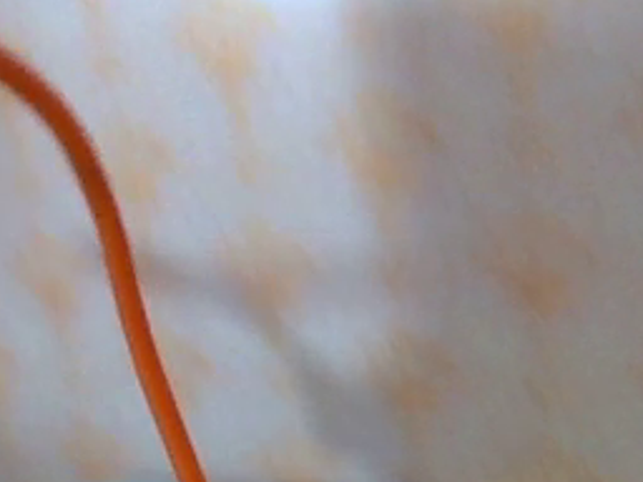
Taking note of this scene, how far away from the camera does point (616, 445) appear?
19.31 inches

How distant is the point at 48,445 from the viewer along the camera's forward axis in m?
0.626

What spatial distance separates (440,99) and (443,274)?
0.088m

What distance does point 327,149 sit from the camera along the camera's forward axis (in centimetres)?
49.2

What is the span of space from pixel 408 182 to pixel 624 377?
140mm

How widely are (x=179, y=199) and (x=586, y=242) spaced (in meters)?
0.212

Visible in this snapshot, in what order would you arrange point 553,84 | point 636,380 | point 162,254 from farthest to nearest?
point 162,254
point 636,380
point 553,84

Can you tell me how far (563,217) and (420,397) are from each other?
0.125 meters

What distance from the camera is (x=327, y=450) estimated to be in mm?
552

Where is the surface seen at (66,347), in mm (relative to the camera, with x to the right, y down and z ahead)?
(-157, 66, 594)

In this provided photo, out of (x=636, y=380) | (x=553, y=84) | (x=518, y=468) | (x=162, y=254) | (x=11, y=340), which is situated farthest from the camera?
(x=11, y=340)

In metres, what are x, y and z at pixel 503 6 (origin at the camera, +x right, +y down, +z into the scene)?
(0.079, -0.103, 0.440)

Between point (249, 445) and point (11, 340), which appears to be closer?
point (249, 445)

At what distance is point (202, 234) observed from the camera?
533mm

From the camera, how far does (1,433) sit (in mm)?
637

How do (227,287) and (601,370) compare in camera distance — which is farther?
(227,287)

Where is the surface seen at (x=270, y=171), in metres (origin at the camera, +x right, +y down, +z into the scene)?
(-0.027, -0.035, 0.506)

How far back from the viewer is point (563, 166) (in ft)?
1.492

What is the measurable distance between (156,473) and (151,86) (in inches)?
9.52

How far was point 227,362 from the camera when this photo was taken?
55.5 cm

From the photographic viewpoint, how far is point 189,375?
0.567 m

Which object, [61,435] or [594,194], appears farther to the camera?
[61,435]

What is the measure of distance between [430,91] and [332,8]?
6.0 centimetres
